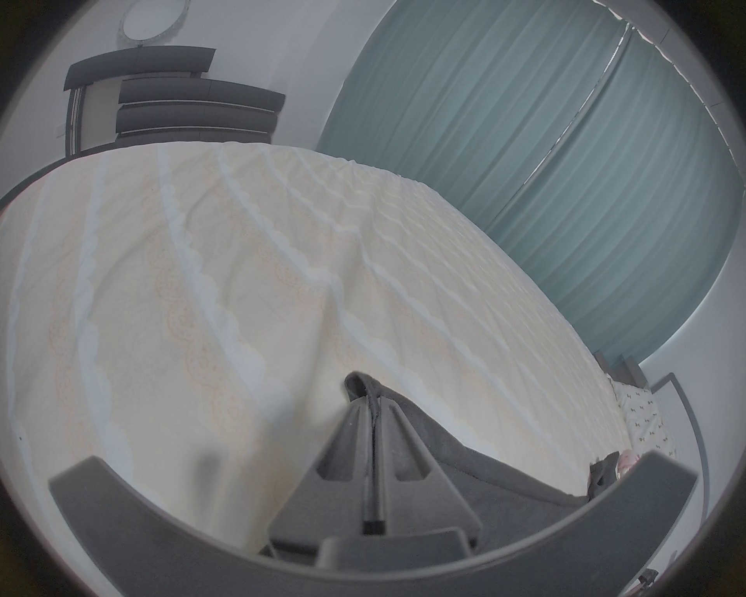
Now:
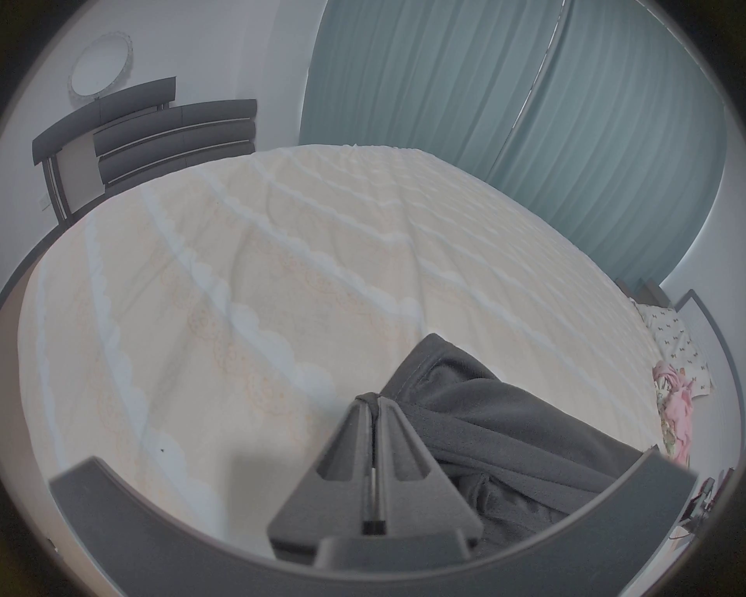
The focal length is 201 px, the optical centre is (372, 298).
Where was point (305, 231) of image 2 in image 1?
[214, 246]
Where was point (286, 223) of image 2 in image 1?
[201, 231]
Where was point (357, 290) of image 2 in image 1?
[223, 346]
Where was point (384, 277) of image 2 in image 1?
[273, 334]
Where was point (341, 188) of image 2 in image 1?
[301, 201]
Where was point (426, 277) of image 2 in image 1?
[340, 345]
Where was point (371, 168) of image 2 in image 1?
[355, 188]
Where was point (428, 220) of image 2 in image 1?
[391, 260]
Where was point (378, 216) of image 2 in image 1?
[322, 244]
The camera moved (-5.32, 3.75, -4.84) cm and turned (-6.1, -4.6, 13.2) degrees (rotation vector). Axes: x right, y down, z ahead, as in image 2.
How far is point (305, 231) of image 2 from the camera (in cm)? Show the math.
Same point in image 1: (214, 246)
Lens distortion: too large to triangulate
Estimated depth: about 18.0 cm
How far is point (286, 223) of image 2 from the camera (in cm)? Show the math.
Same point in image 1: (201, 231)
Lens distortion: too large to triangulate
Estimated depth: about 18.2 cm
